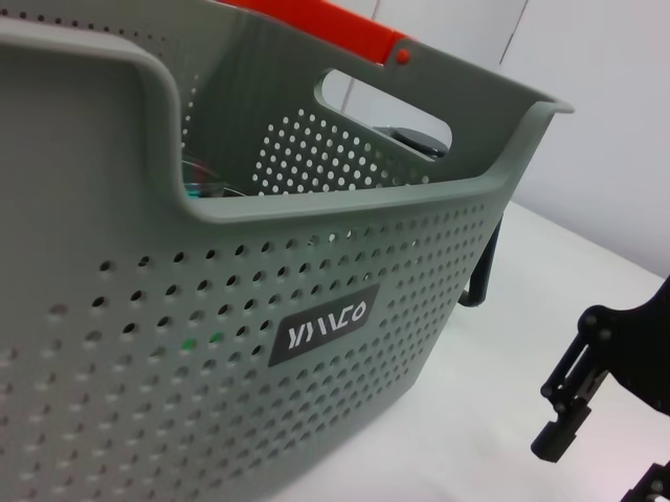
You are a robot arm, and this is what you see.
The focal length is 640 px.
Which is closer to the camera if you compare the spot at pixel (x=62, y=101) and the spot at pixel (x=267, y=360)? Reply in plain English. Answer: The spot at pixel (x=62, y=101), it seems.
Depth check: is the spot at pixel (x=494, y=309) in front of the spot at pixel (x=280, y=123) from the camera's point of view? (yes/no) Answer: no
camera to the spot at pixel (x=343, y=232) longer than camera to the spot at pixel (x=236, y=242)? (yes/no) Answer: yes
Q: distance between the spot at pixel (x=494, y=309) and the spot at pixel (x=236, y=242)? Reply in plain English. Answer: Around 421 mm.
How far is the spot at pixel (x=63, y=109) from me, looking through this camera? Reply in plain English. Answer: I'd say 121 mm.
